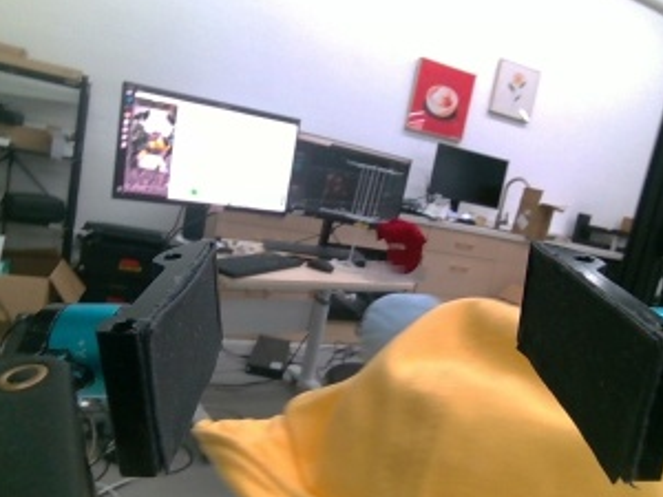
Of the two, the hat at [451, 427] and the surface at [571, 34], which one is farther back?
Of the hat at [451, 427] and the surface at [571, 34], the more remote from the camera is the surface at [571, 34].
Of the two, the surface at [566, 173] and the surface at [374, 451], which one is farther back?
Of the surface at [566, 173] and the surface at [374, 451], the more remote from the camera is the surface at [566, 173].
Of the two, the surface at [343, 228] and the surface at [98, 149], which one is farther back?
Of the surface at [343, 228] and the surface at [98, 149], the more remote from the camera is the surface at [98, 149].
Of the two, the surface at [7, 27] and the surface at [266, 27], which one is farther back?
Of the surface at [7, 27] and the surface at [266, 27], the more remote from the camera is the surface at [266, 27].
